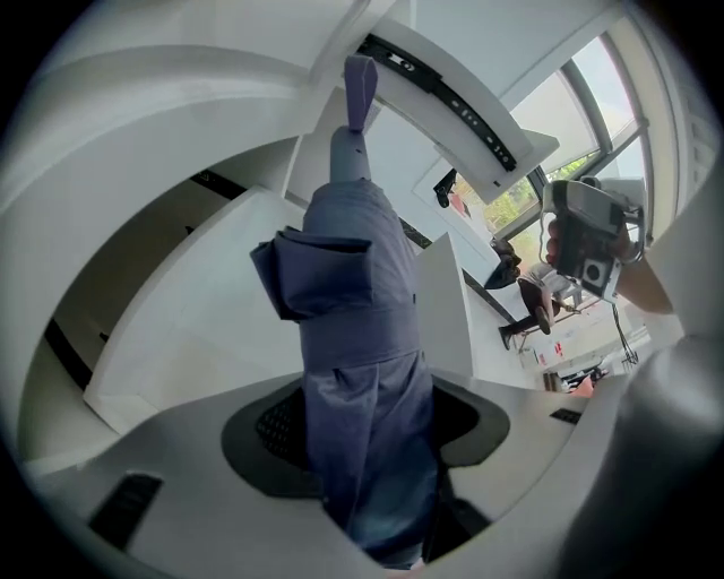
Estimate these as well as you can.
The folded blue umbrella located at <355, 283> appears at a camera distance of 7.0cm.
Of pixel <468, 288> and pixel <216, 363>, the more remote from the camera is pixel <468, 288>.
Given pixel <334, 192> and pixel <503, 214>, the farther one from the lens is pixel <503, 214>.
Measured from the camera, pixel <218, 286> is 20.6cm away.
